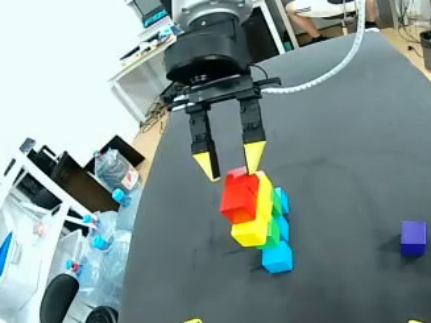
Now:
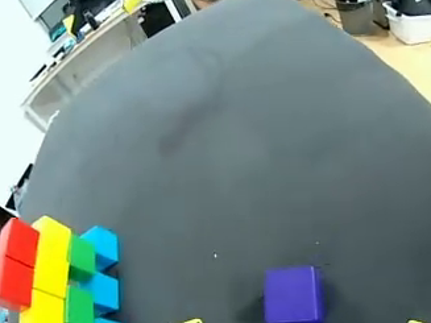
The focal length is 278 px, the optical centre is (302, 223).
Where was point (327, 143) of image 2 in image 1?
[429, 168]
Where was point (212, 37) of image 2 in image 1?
[343, 73]
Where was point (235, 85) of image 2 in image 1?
[369, 118]
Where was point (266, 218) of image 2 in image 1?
[395, 201]
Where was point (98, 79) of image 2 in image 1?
hidden
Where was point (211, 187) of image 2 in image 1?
[361, 180]
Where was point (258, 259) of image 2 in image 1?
[390, 221]
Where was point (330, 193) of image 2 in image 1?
[429, 194]
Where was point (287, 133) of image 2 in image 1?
[406, 158]
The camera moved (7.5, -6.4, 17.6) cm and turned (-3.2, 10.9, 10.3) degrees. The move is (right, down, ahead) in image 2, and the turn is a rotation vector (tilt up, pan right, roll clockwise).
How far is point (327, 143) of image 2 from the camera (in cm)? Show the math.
Match in image 1: (429, 168)
Lens distortion: too large to triangulate
Depth ≈ 22.5 cm
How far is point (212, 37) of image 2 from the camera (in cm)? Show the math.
Match in image 1: (343, 73)
Lens distortion: too large to triangulate
Depth ≈ 38.3 cm
